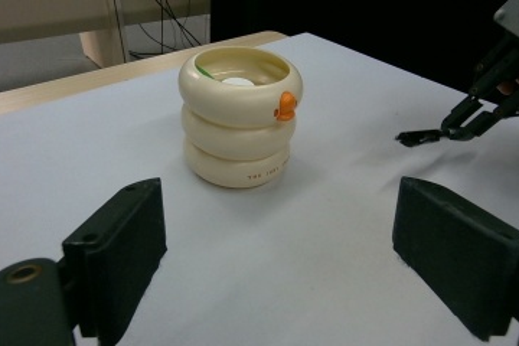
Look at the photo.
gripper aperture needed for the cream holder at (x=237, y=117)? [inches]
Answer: About 3.6 in.
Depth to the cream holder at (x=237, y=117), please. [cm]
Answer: About 22.9 cm.
